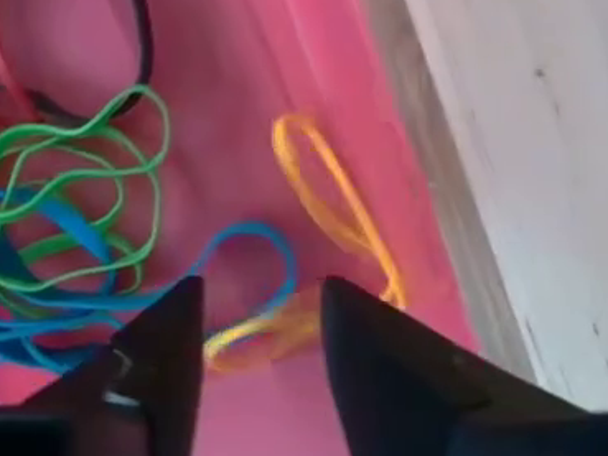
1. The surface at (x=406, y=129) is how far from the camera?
About 18.4 centimeters
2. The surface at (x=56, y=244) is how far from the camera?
About 17.6 centimeters
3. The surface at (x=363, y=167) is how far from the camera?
About 18.7 centimeters
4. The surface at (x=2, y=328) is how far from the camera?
About 18.1 centimeters
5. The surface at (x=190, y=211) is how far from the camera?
About 18.7 centimeters
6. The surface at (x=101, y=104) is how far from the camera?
About 17.7 centimeters
